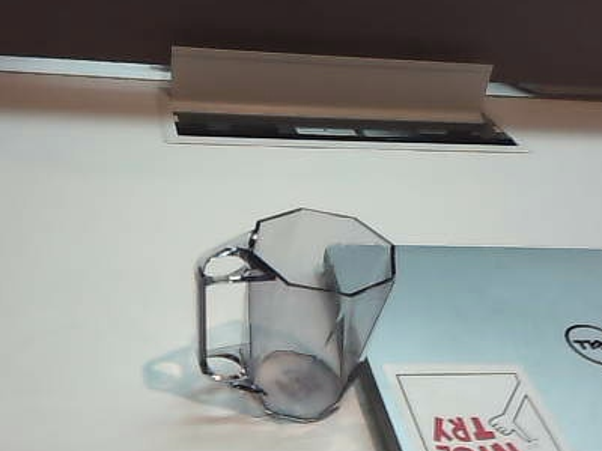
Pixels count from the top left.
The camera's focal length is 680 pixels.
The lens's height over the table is thirty centimetres.
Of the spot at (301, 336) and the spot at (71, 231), the spot at (71, 231) is lower.
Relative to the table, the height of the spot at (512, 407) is two centimetres.
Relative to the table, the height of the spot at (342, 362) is five centimetres.
